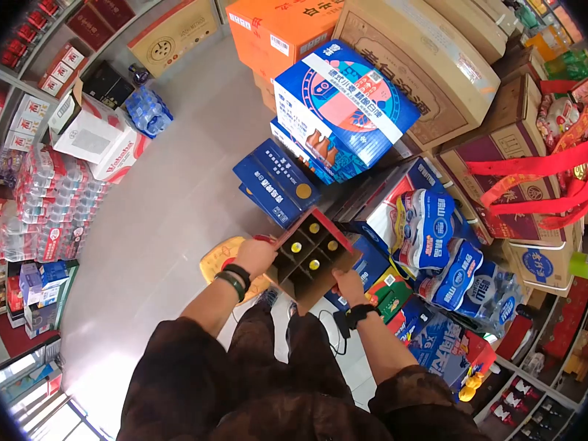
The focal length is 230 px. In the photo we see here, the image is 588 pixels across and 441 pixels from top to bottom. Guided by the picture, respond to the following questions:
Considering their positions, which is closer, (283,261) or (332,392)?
(332,392)

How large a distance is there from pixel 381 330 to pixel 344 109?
17.56 inches

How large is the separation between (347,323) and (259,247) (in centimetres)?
27.2

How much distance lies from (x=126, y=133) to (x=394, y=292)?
4.871 feet

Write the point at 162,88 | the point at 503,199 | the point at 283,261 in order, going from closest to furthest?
1. the point at 503,199
2. the point at 283,261
3. the point at 162,88

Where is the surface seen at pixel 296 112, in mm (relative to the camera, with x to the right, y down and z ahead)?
(6, -254, 489)

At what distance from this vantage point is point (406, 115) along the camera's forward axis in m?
0.43

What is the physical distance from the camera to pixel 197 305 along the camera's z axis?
32.4cm

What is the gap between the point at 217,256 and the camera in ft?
3.07

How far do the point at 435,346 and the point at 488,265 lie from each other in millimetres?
328

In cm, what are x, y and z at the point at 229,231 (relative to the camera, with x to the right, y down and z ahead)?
(-34.9, 5.8, 119.3)

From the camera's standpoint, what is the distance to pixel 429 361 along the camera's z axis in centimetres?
52.3

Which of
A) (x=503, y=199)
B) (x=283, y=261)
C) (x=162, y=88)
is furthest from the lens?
(x=162, y=88)

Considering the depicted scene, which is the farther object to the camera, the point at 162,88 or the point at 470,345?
the point at 162,88

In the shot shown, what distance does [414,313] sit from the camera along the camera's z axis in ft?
2.15

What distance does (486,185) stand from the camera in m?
0.44

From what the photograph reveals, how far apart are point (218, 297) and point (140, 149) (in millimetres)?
1284

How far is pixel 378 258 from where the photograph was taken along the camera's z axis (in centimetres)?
65.8

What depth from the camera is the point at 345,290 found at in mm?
498

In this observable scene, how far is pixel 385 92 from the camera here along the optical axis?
0.42 meters

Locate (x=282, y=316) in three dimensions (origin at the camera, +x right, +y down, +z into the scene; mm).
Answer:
(-61, 481, 1061)

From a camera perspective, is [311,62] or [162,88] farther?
[162,88]

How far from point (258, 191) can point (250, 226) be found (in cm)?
44.1
